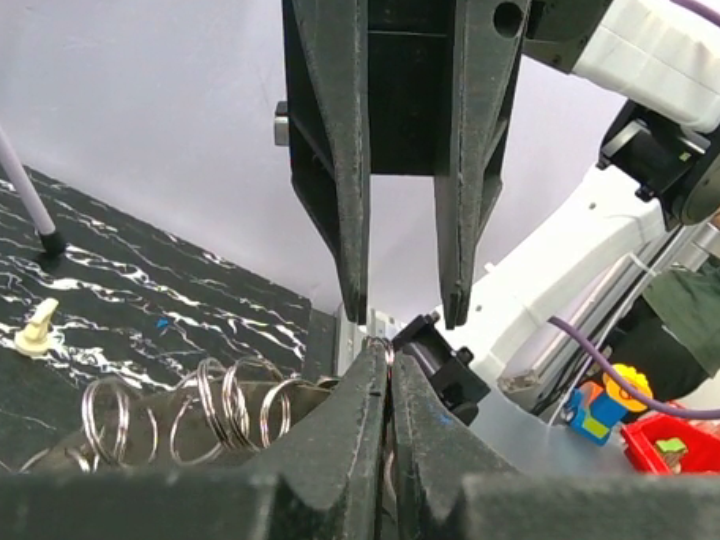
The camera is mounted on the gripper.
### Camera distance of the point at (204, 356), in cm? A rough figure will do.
Roughly 58 cm

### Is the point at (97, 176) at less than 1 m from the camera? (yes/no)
Yes

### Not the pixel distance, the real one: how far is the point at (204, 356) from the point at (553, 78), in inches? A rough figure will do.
Roughly 19 in

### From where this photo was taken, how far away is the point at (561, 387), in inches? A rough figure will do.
Roughly 33 in

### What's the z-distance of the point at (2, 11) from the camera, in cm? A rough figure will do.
Roughly 66 cm

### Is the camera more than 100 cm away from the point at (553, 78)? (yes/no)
No

